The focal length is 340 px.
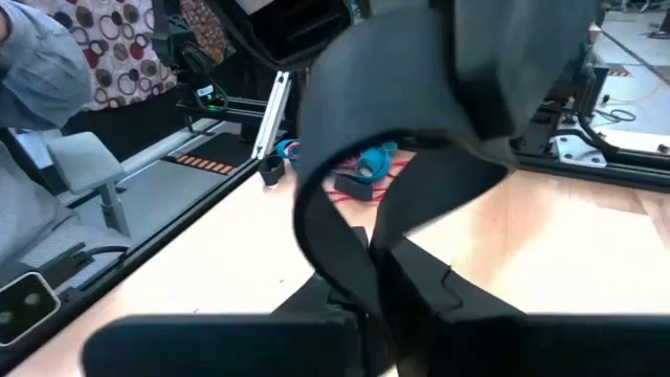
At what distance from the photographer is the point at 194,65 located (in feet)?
2.066

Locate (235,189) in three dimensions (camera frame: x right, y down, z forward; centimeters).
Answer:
(-13.4, 0.4, 45.9)

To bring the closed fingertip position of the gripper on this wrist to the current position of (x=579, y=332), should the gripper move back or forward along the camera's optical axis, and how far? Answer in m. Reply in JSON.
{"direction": "back", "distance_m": 0.076}

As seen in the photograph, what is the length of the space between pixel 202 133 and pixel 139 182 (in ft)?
2.515

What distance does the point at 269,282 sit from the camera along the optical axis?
0.314m

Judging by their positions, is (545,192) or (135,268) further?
(545,192)

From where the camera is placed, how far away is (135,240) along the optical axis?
1.203ft

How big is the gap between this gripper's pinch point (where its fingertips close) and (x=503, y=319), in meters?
0.070

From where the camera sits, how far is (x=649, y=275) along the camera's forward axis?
30.2 cm

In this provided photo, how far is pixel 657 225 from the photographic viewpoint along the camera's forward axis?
35.8 centimetres

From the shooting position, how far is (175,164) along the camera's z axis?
225.8 centimetres

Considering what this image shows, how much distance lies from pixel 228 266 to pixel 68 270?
0.134 metres

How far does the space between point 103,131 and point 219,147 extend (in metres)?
0.708

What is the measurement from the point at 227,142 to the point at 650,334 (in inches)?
103.38

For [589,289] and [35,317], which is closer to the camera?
[35,317]

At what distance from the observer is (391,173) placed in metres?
0.459

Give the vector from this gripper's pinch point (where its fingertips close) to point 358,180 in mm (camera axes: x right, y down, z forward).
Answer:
(20, -25, 321)

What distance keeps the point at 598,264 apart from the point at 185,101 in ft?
2.307

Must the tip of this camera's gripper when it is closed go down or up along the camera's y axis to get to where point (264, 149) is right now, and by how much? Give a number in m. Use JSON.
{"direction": "up", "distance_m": 0.074}

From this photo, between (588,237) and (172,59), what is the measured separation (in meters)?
0.685

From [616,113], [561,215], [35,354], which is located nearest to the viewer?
[35,354]

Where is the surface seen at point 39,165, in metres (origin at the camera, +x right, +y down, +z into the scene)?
(-0.657, -0.044, 0.750)

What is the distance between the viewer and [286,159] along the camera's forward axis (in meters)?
0.503

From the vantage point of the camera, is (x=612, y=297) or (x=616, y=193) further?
(x=616, y=193)

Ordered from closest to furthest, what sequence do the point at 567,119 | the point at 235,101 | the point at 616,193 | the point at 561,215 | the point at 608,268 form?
the point at 608,268 → the point at 561,215 → the point at 616,193 → the point at 567,119 → the point at 235,101

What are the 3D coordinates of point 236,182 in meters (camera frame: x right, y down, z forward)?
(-0.134, -0.004, 0.463)

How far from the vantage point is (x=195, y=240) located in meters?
0.367
